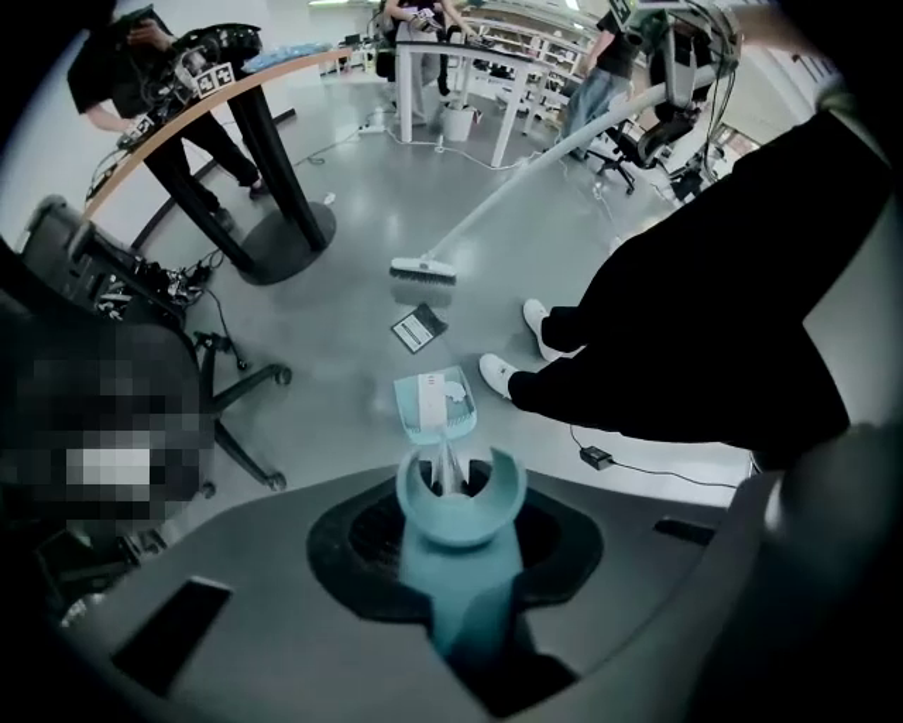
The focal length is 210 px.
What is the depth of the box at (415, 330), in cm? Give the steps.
Real size ≈ 17.3 cm
Edges: (400, 342), (435, 315)
Size in pixels = √((435 - 400)² + (342 - 315)²) = 44 px
Depth = focal length · real size / size in pixels = 210 · 17.3 / 44 = 82.6 cm
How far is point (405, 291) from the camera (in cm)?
84.8
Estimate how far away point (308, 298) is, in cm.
78.5
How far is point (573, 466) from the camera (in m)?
0.766
